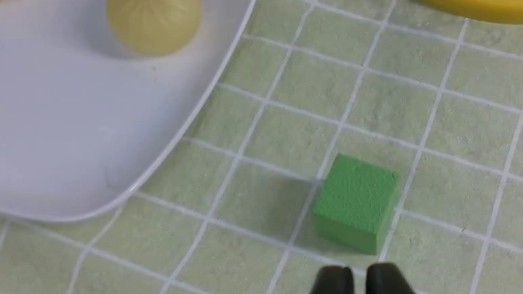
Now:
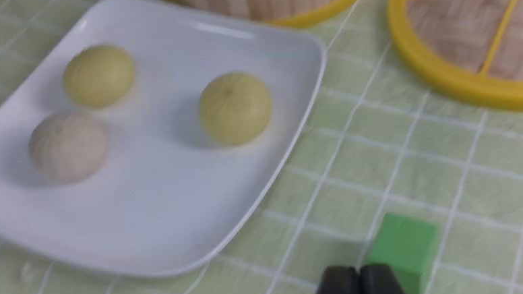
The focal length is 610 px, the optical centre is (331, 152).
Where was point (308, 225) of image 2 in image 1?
[246, 159]
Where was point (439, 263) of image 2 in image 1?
[401, 210]
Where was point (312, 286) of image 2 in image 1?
[251, 235]
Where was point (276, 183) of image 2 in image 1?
[208, 106]
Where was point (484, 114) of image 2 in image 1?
[465, 26]
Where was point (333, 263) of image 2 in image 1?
[273, 209]
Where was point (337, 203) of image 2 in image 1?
[282, 134]
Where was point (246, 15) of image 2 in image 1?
out of view
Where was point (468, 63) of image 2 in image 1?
out of view
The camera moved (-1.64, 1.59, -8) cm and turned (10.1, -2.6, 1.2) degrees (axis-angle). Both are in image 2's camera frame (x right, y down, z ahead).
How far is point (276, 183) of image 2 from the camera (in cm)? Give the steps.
In image 1: (208, 106)
Lens distortion: small
Corrected for the turn = (208, 106) rotated by (-10.1, 2.6, -1.2) degrees = (237, 216)
Disparity in x = 237 - 276 = -39 px
Pixels from centre = 237 - 331 = -94 px
Depth = (focal length * move right - pixels from centre * move ahead) / disparity = (610 * (-1.64) - (-94) * (-8)) / (-39) = (-1000.4 - 752) / (-39) = -1752.4 / (-39) = 44.9 cm
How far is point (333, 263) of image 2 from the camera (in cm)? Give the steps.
In image 1: (273, 209)
Lens distortion: small
Corrected for the turn = (273, 209) rotated by (-10.1, 2.6, -1.2) degrees = (302, 321)
Disparity in y = 321 - 263 = 58 px
Pixels from centre = 321 - 152 = 169 px
Depth = (focal length * move down - pixels from centre * move ahead) / disparity = (610 * 1.59 - 169 * (-8)) / 58 = (969.9 - (-1352)) / 58 = 2321.9 / 58 = 40.0 cm
